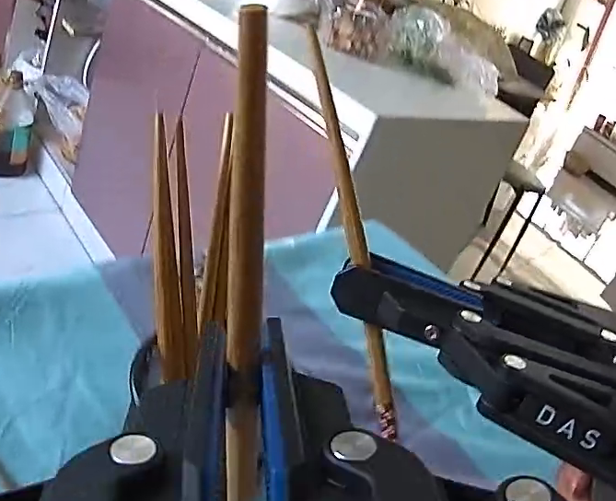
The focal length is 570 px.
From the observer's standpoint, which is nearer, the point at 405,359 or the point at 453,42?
the point at 405,359

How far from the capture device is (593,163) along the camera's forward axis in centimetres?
443.9

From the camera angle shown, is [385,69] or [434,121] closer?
[434,121]

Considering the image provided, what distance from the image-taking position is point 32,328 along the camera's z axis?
339 mm

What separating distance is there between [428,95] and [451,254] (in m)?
0.425

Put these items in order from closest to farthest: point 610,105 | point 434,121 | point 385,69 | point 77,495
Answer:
point 77,495, point 434,121, point 385,69, point 610,105

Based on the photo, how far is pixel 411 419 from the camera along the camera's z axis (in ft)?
1.379

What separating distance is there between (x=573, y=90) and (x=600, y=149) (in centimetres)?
142.8

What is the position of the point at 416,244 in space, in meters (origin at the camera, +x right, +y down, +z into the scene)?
(0.212, -0.010, 1.097)

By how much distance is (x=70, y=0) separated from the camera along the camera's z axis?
1480 mm

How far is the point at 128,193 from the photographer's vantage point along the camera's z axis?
1.294 meters

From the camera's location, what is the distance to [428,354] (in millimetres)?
491

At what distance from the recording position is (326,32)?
104.3 cm

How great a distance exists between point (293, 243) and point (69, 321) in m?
0.253

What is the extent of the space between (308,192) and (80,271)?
20.71 inches

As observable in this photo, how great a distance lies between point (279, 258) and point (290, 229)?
39.9 cm

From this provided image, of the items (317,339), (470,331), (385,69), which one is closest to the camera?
(470,331)

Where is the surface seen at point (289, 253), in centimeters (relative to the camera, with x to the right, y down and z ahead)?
(-1.7, 0.3, 53.9)

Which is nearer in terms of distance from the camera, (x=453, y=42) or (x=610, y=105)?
(x=453, y=42)

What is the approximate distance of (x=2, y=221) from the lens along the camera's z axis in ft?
4.816

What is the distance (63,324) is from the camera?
352mm

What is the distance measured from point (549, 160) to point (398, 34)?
4231 millimetres

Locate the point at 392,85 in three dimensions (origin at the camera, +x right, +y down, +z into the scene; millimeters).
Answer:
(150, -281, 945)
